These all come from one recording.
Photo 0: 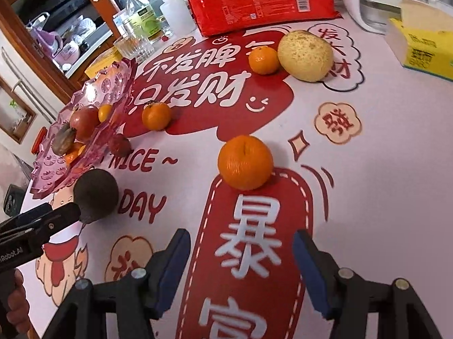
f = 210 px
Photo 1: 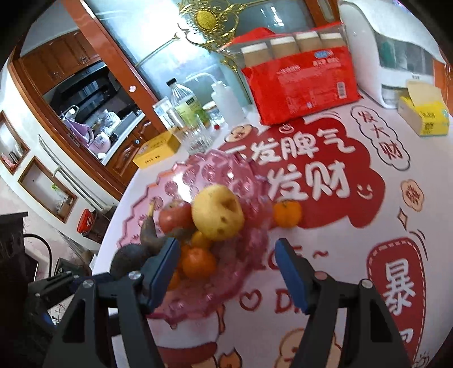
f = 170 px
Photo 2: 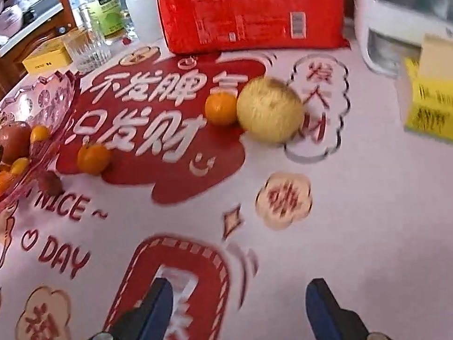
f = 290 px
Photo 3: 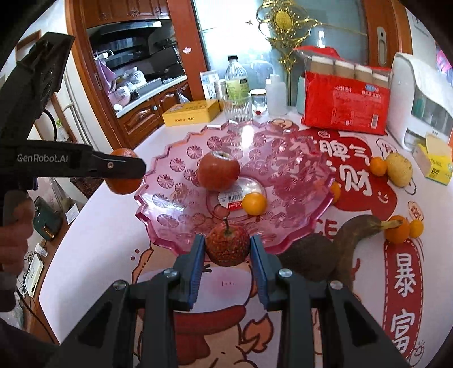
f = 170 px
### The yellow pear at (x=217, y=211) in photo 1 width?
6 centimetres

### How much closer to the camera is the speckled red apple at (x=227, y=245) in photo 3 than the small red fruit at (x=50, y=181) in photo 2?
18 centimetres

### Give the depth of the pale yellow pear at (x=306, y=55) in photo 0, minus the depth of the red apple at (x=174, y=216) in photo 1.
-8 centimetres

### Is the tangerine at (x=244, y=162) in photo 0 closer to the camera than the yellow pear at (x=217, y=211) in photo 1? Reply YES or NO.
YES

